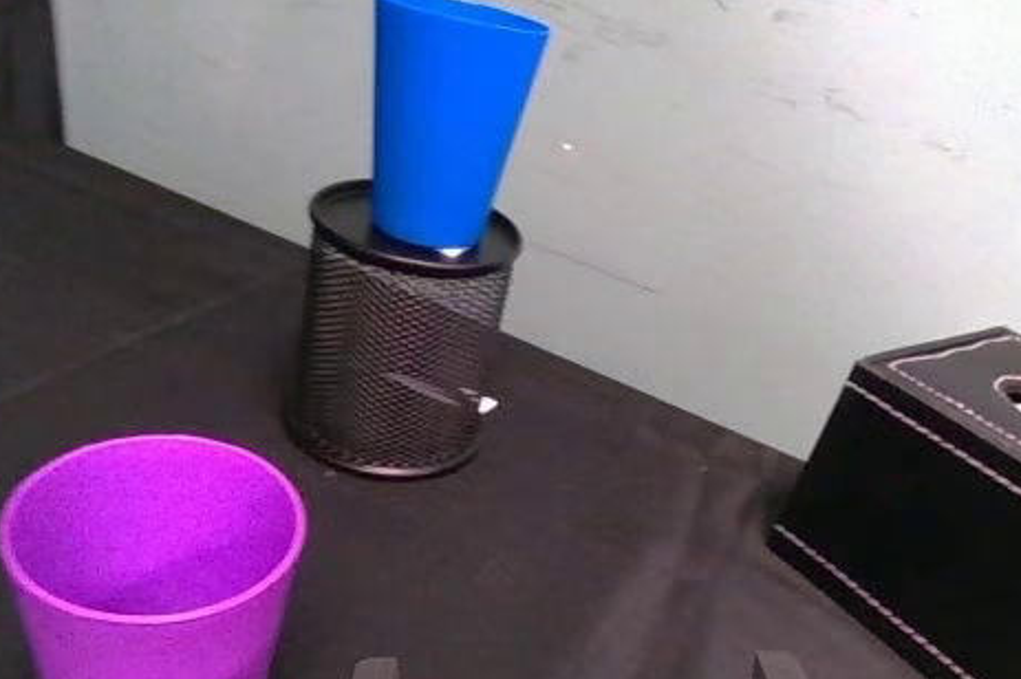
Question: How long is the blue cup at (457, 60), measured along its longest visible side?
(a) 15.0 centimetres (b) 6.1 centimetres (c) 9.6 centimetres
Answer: c

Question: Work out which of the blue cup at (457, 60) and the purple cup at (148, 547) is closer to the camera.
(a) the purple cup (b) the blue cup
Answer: a

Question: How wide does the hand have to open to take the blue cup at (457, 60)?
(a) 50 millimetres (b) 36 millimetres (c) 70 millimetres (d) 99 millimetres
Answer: a

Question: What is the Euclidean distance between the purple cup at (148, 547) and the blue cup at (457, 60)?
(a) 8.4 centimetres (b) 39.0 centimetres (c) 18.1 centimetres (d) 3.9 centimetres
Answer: c

